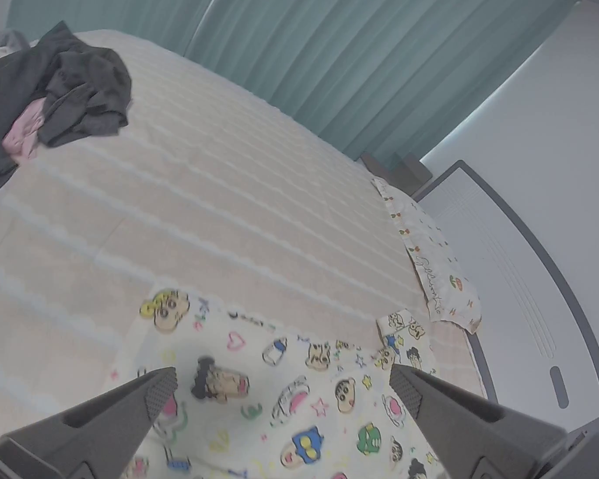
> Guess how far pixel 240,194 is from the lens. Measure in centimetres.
41.0 cm.
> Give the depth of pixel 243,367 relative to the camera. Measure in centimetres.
21.6 cm.
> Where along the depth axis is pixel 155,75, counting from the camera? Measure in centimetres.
53.6 cm.
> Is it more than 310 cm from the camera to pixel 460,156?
No.
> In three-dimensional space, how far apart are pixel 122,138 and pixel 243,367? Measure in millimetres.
414 mm.
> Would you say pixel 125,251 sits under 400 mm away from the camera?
Yes.
